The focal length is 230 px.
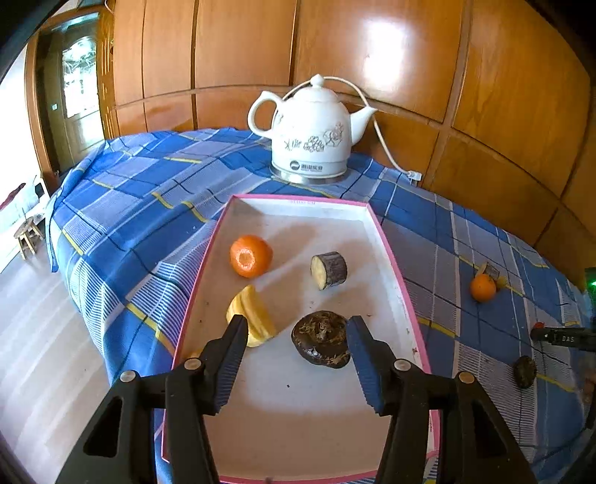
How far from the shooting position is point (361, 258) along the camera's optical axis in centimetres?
26.1

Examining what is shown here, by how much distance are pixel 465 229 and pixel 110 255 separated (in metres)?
0.59

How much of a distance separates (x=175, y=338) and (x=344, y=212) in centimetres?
25.3

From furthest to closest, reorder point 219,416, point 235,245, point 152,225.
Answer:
point 152,225 > point 235,245 > point 219,416

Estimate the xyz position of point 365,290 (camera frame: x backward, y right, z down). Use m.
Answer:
(-0.228, 0.072, 0.031)

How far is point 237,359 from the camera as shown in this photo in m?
0.09

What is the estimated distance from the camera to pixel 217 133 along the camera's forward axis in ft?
1.99

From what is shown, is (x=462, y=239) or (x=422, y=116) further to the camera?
(x=422, y=116)

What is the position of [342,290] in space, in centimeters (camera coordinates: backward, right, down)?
(-22.6, 4.6, 3.1)

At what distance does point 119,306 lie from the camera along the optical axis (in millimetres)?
183

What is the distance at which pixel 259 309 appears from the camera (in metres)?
0.18

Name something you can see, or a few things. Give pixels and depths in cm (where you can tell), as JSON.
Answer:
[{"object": "yellow wedge", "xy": [251, 315]}, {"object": "white kettle", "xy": [311, 130], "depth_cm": 32.7}, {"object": "pink-rimmed white tray", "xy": [389, 258], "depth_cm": 22.7}, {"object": "dark brown fruit", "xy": [322, 339], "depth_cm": 15.9}, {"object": "orange tangerine", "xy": [250, 256], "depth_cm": 20.8}]

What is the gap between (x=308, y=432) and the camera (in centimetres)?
13.1

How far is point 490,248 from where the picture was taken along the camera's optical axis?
1.068 ft

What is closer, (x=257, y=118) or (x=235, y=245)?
(x=235, y=245)

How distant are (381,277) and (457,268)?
0.487ft

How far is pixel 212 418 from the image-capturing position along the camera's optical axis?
13.1cm

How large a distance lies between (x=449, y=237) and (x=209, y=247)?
0.37m
